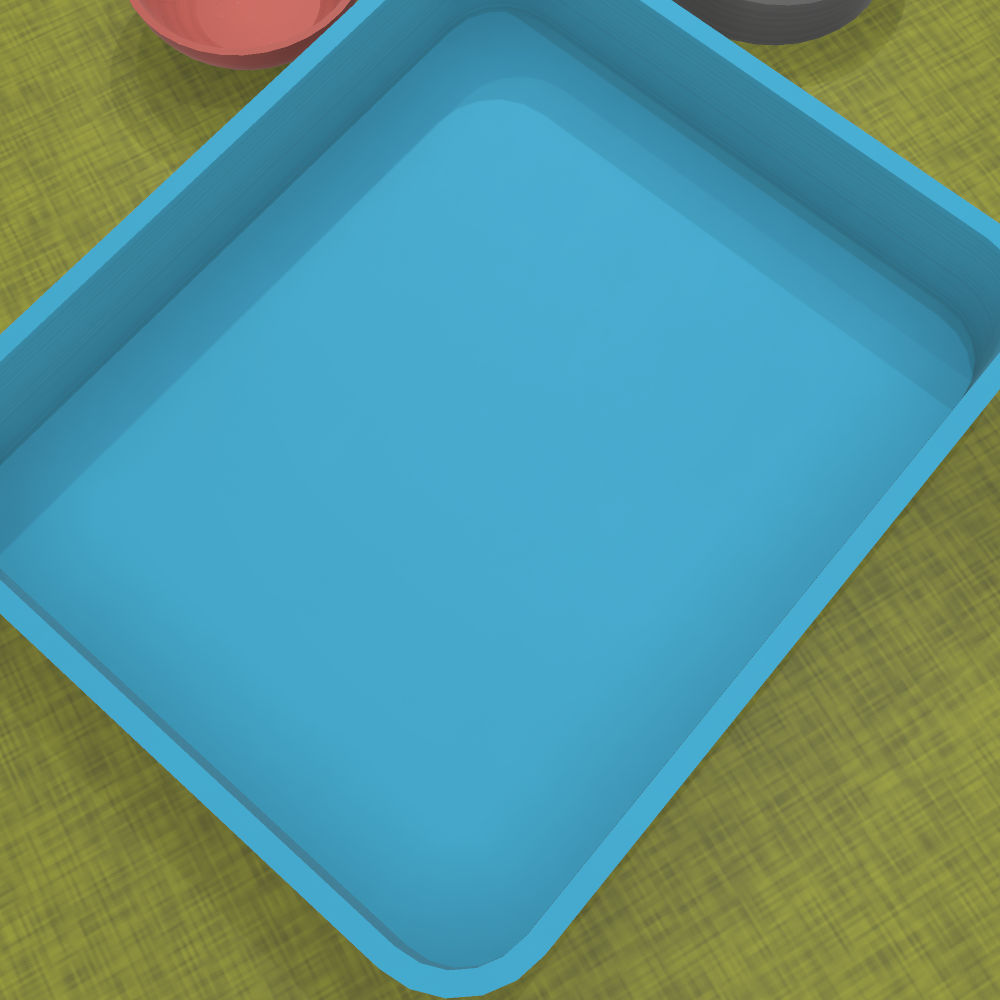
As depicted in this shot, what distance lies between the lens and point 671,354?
0.49 meters

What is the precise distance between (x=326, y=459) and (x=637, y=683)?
136mm

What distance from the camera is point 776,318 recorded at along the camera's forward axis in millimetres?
492

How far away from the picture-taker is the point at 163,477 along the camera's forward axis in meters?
0.47

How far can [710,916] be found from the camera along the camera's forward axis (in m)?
0.43

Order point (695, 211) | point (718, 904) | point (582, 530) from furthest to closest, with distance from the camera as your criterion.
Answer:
point (695, 211), point (582, 530), point (718, 904)

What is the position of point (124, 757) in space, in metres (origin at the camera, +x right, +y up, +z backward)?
(-0.126, -0.087, -0.445)

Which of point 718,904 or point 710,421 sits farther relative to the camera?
point 710,421

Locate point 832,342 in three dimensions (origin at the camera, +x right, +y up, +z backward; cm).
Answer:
(12.3, 5.8, -48.8)

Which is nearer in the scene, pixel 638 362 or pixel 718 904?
pixel 718 904

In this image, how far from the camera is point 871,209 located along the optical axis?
47.8 cm

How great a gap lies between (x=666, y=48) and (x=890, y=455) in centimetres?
17.1

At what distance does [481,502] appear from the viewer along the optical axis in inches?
18.49

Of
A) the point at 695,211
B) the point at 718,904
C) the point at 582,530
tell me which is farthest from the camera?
the point at 695,211

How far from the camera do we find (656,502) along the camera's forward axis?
0.47m

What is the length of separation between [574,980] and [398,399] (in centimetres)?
20.8

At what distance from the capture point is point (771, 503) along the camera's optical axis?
46.9 centimetres

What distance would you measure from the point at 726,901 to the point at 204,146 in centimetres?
31.0

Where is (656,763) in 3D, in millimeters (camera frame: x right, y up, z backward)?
(52, -88, -440)

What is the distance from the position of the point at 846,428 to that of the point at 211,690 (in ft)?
0.80

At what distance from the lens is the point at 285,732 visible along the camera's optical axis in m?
0.44

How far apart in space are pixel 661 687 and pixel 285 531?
14.2 cm
